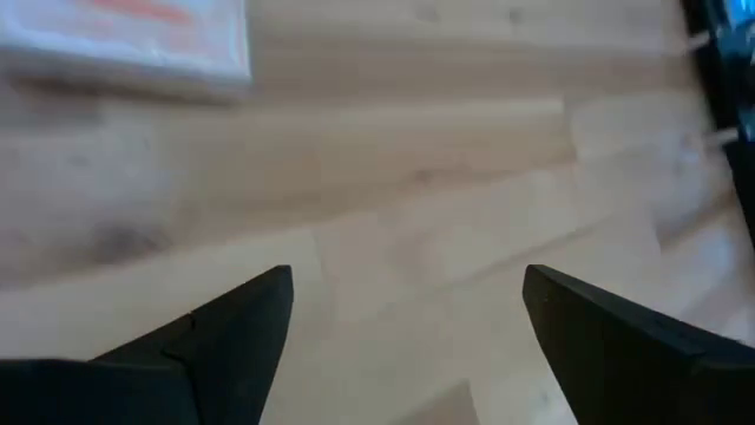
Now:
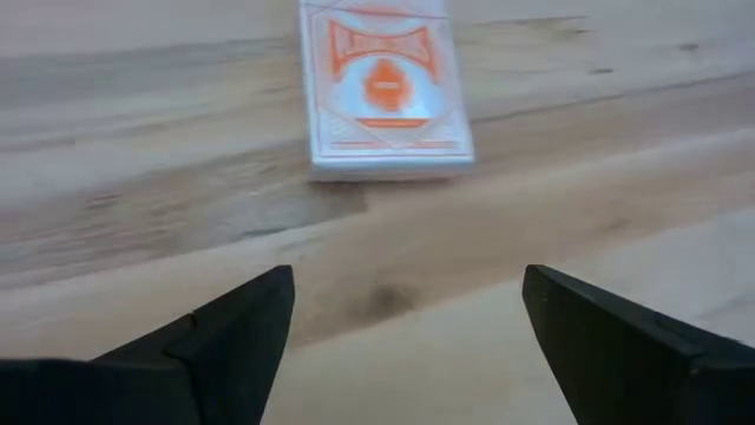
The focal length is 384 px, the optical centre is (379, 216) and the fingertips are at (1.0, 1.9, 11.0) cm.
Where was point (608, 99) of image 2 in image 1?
[429, 44]
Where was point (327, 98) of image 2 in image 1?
out of view
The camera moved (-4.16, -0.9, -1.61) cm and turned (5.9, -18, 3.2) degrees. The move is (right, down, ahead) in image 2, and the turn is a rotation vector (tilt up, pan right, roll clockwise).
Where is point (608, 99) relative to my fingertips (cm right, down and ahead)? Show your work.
Match in image 1: (429, 44)
Lens distortion: small
Corrected for the turn = (429, 44) rotated by (-5.9, 18, -3.2) degrees = (547, 71)
Shift in x = 547 − 608 = -61 px
Pixels from centre = 547 − 379 = 168 px
Depth = (focal length × move right − pixels from centre × move ahead) / shift = (384 × (-4.16) − 168 × (-1.61)) / (-61) = (-1597.44 − (-270.48)) / (-61) = -1326.96 / (-61) = 21.8 cm
Right of the camera = (x − centre x) × depth / focal length = (608 − 379) × 21.8 / 384 = 13.0 cm
Down from the camera = (y − centre y) × depth / focal length = (99 − 216) × 21.8 / 384 = -6.6 cm
Offset = (right, down, depth) − fingertips = (13.0, -6.6, 21.8) − (1.0, 1.9, 11.0) = (12.0, -8.5, 10.8) cm
Between the fingers? no
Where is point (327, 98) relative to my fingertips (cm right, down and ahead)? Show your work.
Match in image 1: out of view, so can't triangulate
Depth ≈ 14.3 cm
Right of the camera = (x − centre x) × depth / focal length = (327 − 379) × 14.3 / 384 = -1.9 cm
Down from the camera = (y − centre y) × depth / focal length = (98 − 216) × 14.3 / 384 = -4.4 cm
Offset = (right, down, depth) − fingertips = (-1.9, -4.4, 14.3) − (1.0, 1.9, 11.0) = (-2.9, -6.3, 3.3) cm
Between the fingers? no
